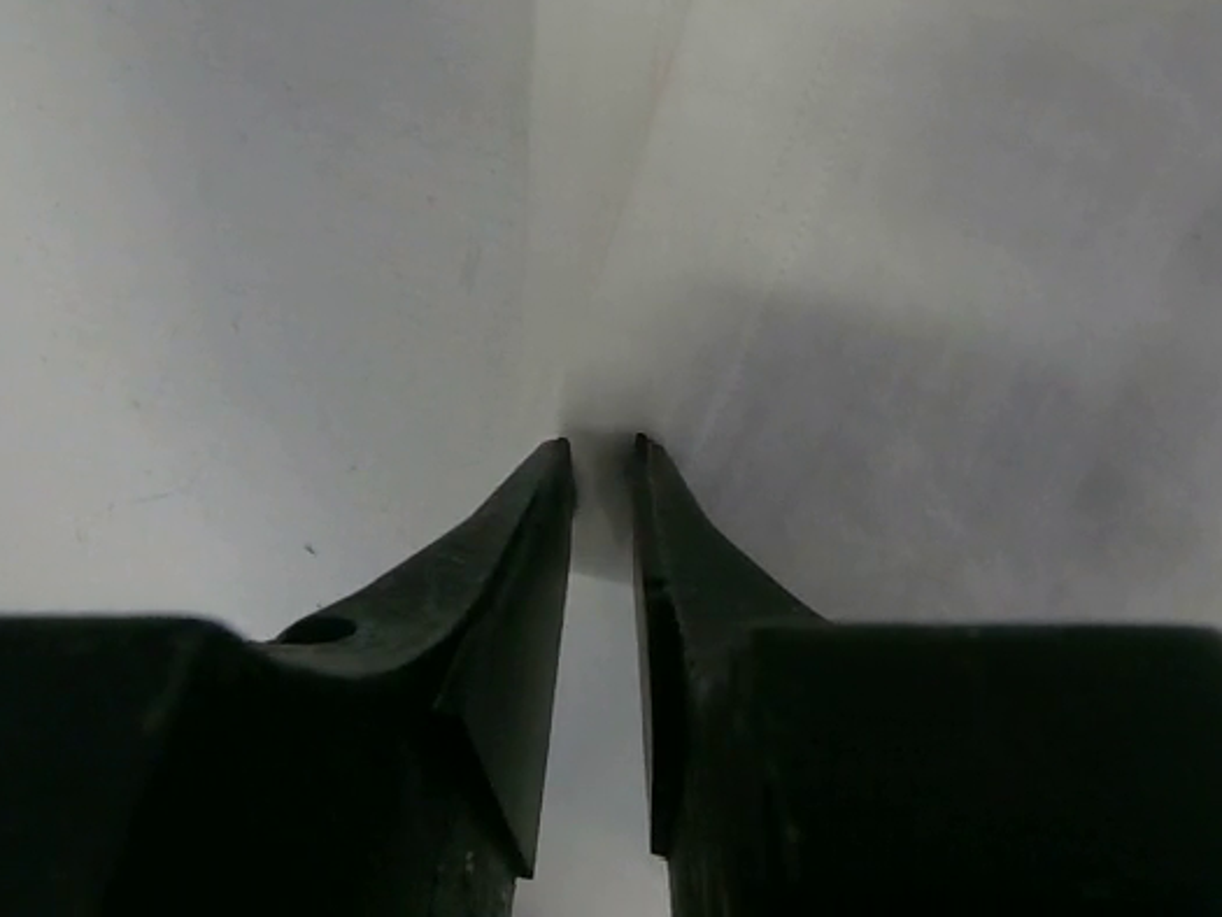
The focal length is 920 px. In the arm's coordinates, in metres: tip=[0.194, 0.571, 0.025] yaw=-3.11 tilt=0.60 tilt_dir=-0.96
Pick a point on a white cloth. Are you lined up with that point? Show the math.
White cloth: at (948, 224)
Going straight down, the gripper lands at: (611, 454)
Error right in the picture ≈ 0.048 m
Error up in the picture ≈ 0.042 m
Picture right, in the arm's axes = (cos(yaw), sin(yaw)) = (cos(-3.11), sin(-3.11)) = (-1.000, -0.032)
Picture up, in the arm's axes = (-sin(yaw), cos(yaw)) = (0.032, -1.000)
Move = error right * picture right + error up * picture up = 0.048 * (-1.000, -0.032) + 0.042 * (0.032, -1.000) = (-0.047, -0.044) m
New position = tip + move = (0.194, 0.571) + (-0.047, -0.044) = (0.147, 0.527) m
Distance to move = sqrt((-0.047)^2 + (-0.044)^2) = 0.064 m
Lined up (within 0.02 m)? 0.064 >= 0.02, so no
